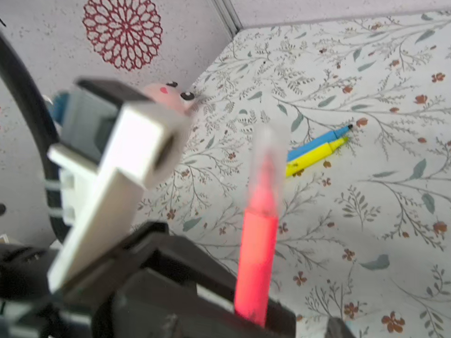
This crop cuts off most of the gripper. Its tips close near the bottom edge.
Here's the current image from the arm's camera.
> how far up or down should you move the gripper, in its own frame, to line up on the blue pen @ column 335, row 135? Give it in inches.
down: 2.8 in
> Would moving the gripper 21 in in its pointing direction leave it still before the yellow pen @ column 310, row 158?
no
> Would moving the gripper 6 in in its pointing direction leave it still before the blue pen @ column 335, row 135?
yes
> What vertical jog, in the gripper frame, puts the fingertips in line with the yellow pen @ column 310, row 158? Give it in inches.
down: 3.7 in
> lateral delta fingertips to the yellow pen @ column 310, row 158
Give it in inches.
right: 3.1 in
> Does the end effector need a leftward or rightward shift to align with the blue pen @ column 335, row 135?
right
